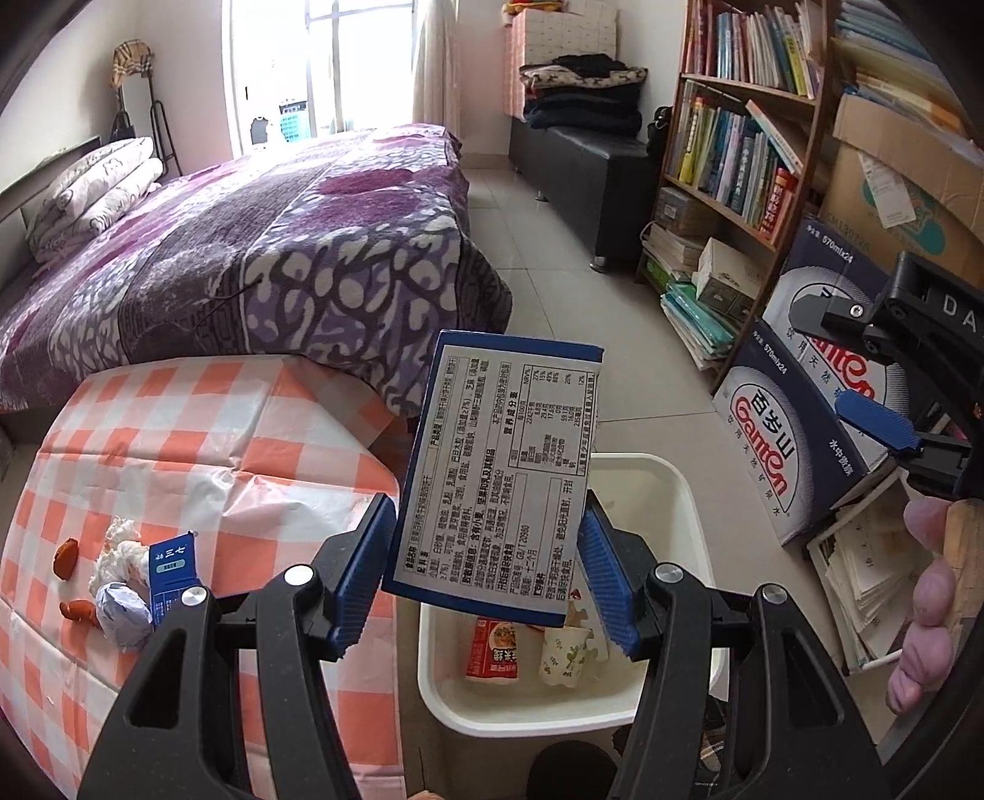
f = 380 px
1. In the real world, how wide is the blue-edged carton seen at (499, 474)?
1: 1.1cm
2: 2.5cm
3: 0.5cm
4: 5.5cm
4: 5.5cm
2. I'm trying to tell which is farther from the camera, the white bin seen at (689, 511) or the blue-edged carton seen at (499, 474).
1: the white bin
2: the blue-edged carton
1: the white bin
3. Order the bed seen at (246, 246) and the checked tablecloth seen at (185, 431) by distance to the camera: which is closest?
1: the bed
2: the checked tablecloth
2: the checked tablecloth
